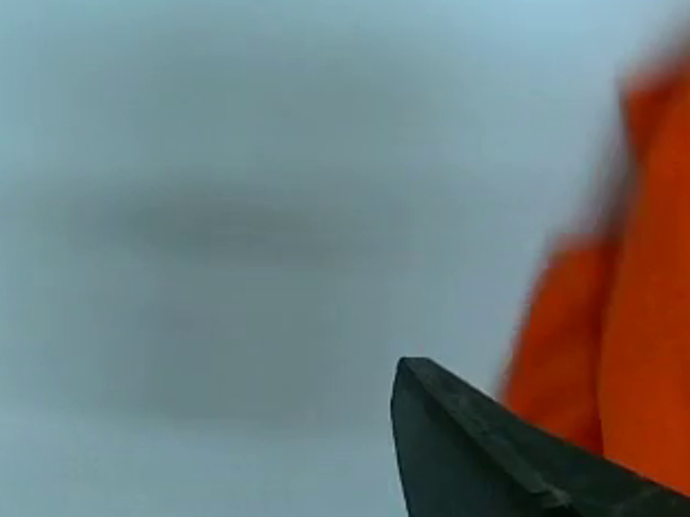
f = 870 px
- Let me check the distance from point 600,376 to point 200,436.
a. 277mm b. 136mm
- b.
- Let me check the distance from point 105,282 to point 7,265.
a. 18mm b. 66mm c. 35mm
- c.
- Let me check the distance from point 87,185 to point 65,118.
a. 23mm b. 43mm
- a.
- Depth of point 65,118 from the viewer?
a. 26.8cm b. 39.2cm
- a.
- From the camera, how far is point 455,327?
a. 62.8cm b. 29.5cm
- b.
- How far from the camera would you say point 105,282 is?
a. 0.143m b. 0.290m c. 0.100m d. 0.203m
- b.
